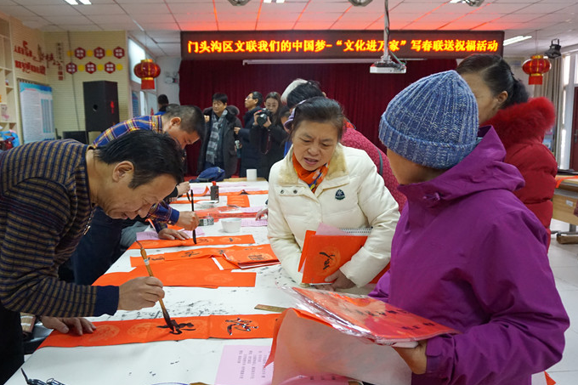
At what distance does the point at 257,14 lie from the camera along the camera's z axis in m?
6.15

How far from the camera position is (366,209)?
154 centimetres

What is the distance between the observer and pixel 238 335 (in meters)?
1.14

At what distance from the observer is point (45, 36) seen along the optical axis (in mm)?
6838

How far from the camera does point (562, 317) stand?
778mm

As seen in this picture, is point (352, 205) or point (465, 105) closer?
point (465, 105)

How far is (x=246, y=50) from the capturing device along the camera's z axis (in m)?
5.15

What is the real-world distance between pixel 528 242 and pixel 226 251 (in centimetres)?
130

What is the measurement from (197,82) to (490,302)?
29.2 ft

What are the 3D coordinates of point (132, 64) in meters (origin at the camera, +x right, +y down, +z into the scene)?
(-2.77, -2.27, 7.48)

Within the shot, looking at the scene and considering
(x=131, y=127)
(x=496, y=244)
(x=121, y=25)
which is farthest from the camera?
(x=121, y=25)

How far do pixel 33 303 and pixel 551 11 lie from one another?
298 inches

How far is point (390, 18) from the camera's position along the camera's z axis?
6662 mm

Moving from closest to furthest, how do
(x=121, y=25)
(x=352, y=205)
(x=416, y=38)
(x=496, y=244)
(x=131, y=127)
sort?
(x=496, y=244)
(x=352, y=205)
(x=131, y=127)
(x=416, y=38)
(x=121, y=25)

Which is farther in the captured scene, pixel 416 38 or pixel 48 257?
pixel 416 38

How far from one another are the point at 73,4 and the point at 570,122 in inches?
396

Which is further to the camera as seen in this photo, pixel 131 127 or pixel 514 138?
pixel 131 127

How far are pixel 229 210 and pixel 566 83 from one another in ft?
32.8

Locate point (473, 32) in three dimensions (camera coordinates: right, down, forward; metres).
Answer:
(2.28, -1.98, 5.54)

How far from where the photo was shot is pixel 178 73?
920cm

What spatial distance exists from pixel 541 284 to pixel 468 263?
118mm

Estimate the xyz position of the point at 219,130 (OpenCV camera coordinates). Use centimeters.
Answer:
(-88, -79, 544)

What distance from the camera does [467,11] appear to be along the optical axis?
6375 millimetres
